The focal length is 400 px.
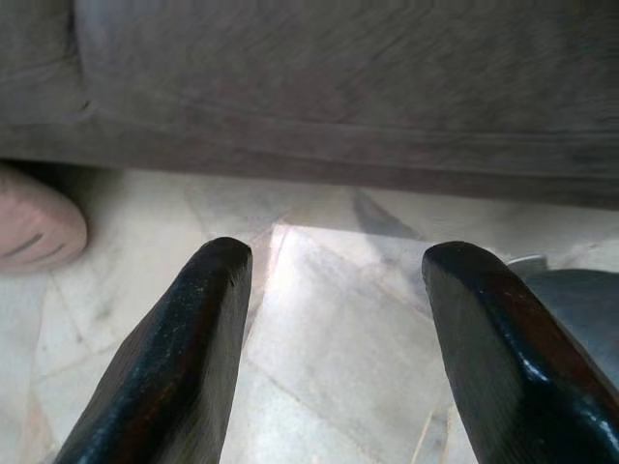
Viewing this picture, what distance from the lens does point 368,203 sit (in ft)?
2.061

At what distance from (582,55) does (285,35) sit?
0.528 feet

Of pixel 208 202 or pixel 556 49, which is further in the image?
pixel 208 202

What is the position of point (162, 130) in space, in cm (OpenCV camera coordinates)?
(-12.2, -8.1, 32.1)

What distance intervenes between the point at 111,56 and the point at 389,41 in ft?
0.639

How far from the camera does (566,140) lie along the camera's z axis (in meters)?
0.237

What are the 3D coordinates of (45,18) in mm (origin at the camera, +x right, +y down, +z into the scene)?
(-188, -148, 276)

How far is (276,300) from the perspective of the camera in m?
0.644

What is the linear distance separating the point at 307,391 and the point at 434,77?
0.525m

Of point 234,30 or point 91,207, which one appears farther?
point 91,207

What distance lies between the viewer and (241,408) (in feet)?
2.073

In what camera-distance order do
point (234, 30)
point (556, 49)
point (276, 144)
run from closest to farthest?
point (556, 49) < point (234, 30) < point (276, 144)

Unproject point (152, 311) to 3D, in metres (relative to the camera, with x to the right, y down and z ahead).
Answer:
(-0.027, 0.014, 0.067)

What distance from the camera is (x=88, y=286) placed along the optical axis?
2.431 feet

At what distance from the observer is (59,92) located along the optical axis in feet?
1.016

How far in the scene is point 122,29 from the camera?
26.4 centimetres

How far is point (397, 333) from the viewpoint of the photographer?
0.596 m

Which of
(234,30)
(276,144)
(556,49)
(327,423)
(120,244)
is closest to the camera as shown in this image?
(556,49)

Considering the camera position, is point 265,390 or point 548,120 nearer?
point 548,120

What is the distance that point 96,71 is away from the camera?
0.288 meters

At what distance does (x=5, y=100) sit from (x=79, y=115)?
0.222 feet

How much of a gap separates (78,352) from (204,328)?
81.4cm

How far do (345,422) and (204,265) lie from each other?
0.598 metres
